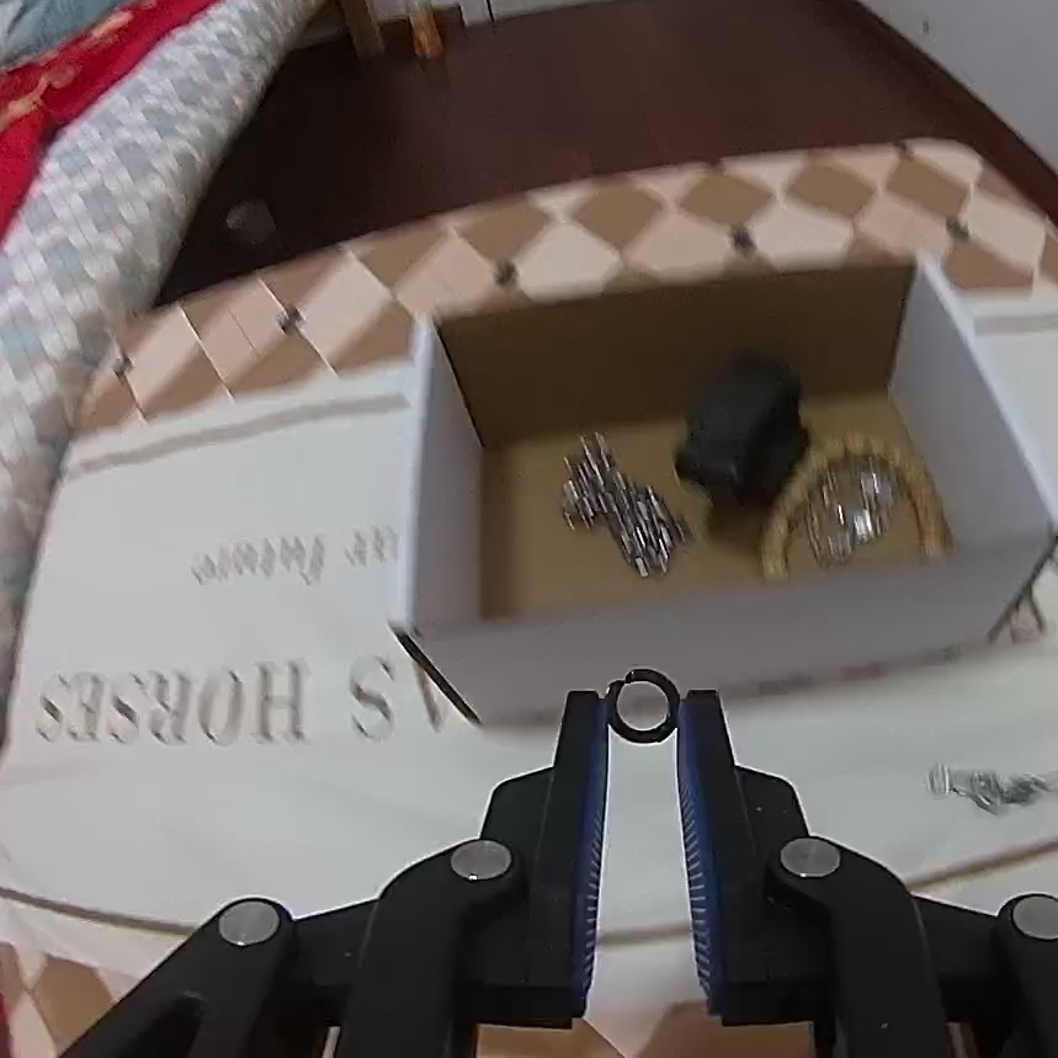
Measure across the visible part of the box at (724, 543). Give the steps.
True size ≈ 13.7 cm
Opposite edges: (689, 284), (744, 689)
Size in the image = √((744 - 689)² + (689 - 284)²) = 409 px
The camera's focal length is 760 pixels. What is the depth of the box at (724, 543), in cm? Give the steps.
Depth = focal length · true size / size in the image = 760 · 13.7 / 409 = 25.5 cm
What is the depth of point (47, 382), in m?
0.390
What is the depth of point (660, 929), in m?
0.198
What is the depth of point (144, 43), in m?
0.704
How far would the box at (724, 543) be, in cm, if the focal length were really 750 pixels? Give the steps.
Depth = focal length · true size / size in the image = 750 · 13.7 / 409 = 25.1 cm
